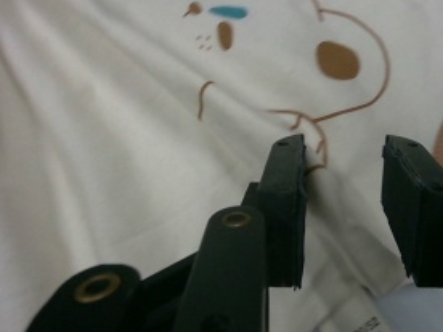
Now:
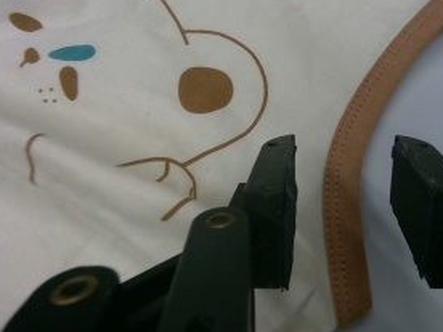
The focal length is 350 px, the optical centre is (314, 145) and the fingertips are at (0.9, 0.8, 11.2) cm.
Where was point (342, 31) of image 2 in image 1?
out of view
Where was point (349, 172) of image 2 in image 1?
out of view
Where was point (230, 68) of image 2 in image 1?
[358, 47]
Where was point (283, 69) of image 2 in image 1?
[404, 56]
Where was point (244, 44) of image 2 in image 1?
[371, 28]
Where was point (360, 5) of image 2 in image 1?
out of view
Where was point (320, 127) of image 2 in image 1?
[432, 110]
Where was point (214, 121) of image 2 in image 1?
[344, 88]
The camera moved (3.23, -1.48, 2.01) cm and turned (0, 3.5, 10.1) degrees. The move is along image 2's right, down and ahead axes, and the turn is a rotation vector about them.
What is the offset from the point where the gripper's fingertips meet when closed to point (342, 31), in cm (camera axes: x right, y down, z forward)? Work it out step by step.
Match in image 1: out of view, so can't triangulate
Estimated depth: about 13.6 cm
Right of the camera = (x - centre x) * depth / focal length = (342 - 314) * 13.6 / 350 = 1.1 cm
Down from the camera = (y - centre y) * depth / focal length = (31 - 145) * 13.6 / 350 = -4.4 cm
From the fingertips = (right, down, depth) - fingertips = (1.1, -4.4, 13.6) - (0.9, 0.8, 11.2) = (0.2, -5.2, 2.4) cm
Would the fingertips close on that exact spot? no
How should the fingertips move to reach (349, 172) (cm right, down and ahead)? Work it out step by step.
Match in image 1: out of view, so can't triangulate
Estimated depth: about 10.1 cm
Right of the camera = (x - centre x) * depth / focal length = (349 - 314) * 10.1 / 350 = 1.0 cm
Down from the camera = (y - centre y) * depth / focal length = (172 - 145) * 10.1 / 350 = 0.8 cm
From the fingertips = (right, down, depth) - fingertips = (1.0, 0.8, 10.1) - (0.9, 0.8, 11.2) = (0.1, 0.0, -1.1) cm
Would the fingertips close on that exact spot? yes
